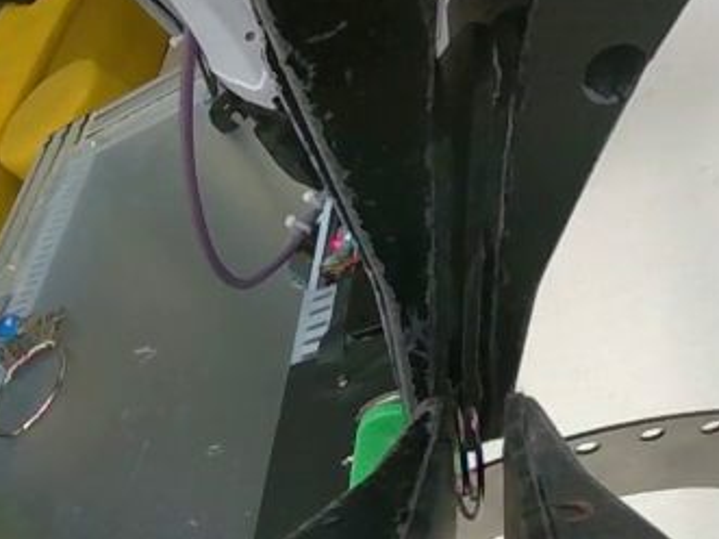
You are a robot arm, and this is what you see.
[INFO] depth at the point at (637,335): 45.0 centimeters
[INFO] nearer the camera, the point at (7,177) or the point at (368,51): The point at (368,51)
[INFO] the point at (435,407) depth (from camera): 13.5 centimeters
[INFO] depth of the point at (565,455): 11.3 centimeters
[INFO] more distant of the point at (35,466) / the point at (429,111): The point at (35,466)
